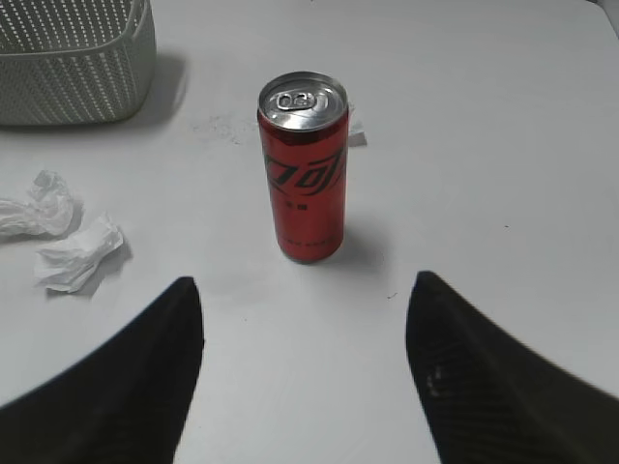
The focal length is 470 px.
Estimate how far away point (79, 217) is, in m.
0.42
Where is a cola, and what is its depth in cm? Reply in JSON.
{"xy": [302, 167], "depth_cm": 28.9}
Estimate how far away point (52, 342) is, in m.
0.35
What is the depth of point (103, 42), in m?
0.57
